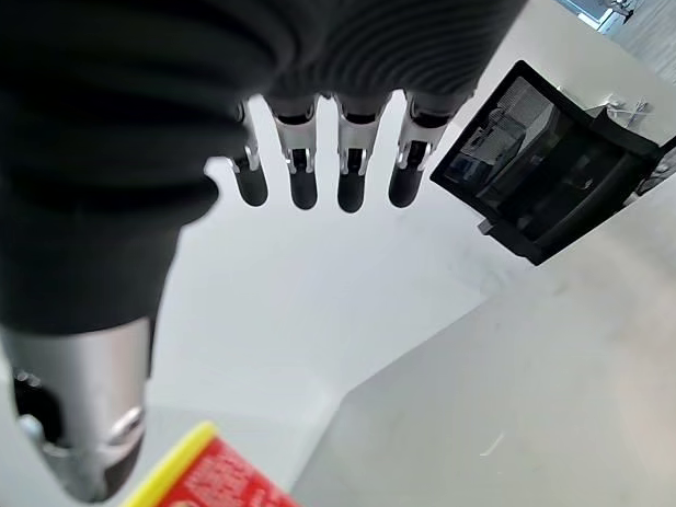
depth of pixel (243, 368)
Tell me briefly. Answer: It's about 78.9cm away.
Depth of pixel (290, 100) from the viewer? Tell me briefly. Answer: It's about 10.0cm away.
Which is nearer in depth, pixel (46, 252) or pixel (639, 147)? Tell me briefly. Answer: Pixel (46, 252) is the nearer one.
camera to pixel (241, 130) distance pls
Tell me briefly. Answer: Around 6.5cm.
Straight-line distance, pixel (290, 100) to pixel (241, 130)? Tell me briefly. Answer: 4.2cm
